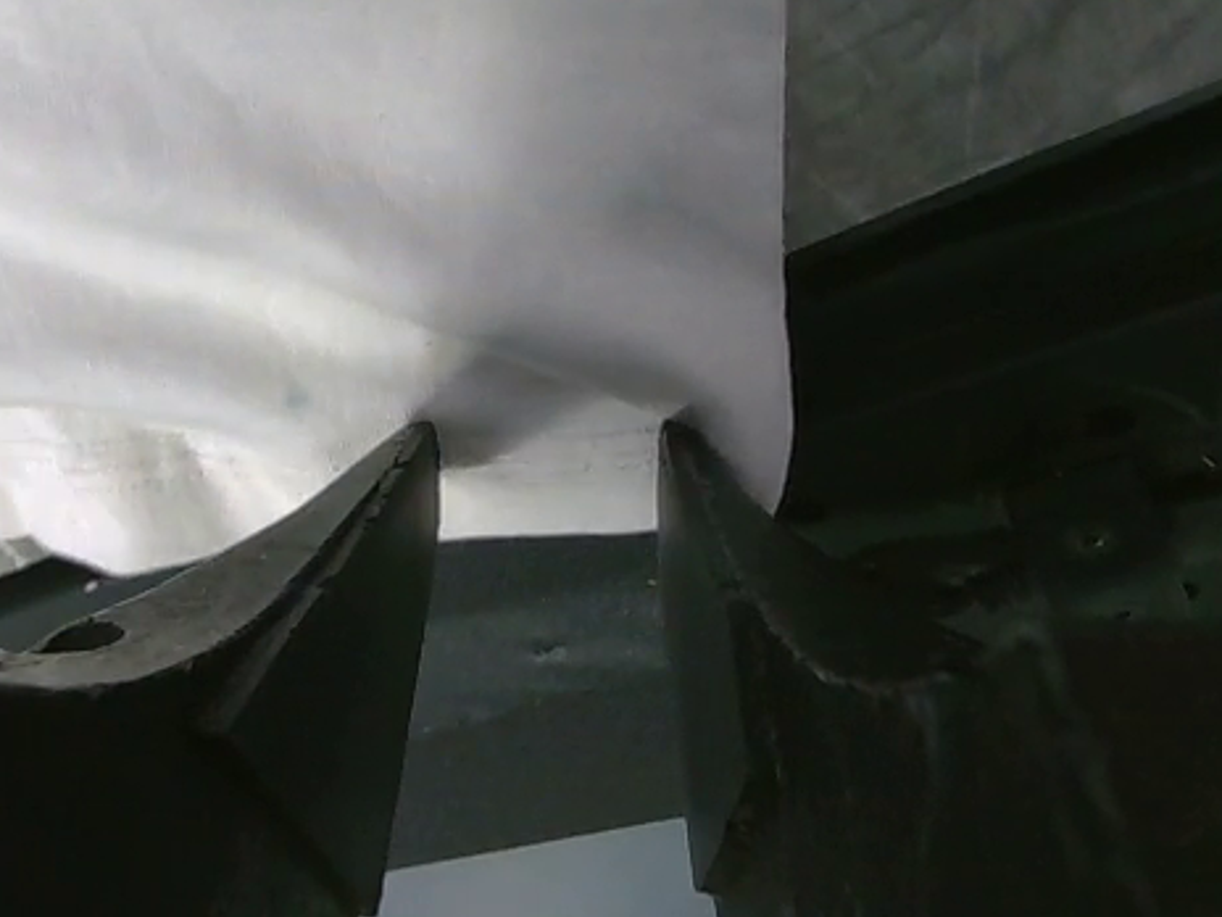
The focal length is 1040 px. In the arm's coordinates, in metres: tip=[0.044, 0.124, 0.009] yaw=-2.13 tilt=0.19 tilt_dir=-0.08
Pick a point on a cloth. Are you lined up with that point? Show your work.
Cloth: at (235, 90)
Where the gripper would land: (547, 440)
Error right in the picture ≈ -0.034 m
Error up in the picture ≈ 0.055 m
Picture right, in the arm's axes = (cos(yaw), sin(yaw)) = (cos(-2.13), sin(-2.13)) = (-0.531, -0.848)
Picture up, in the arm's axes = (-sin(yaw), cos(yaw)) = (0.848, -0.531)
Move = error right × picture right + error up × picture up = -0.034 × (-0.531, -0.848) + 0.055 × (0.848, -0.531) = (0.065, 0.000) m
Goal = tip + move = (0.044, 0.124) + (0.065, 0.000) = (0.109, 0.124) m
Distance to move = √(0.065² + 0.000²) = 0.065 m
Lined up (within 0.02 m)? 0.065 ≥ 0.02, so no
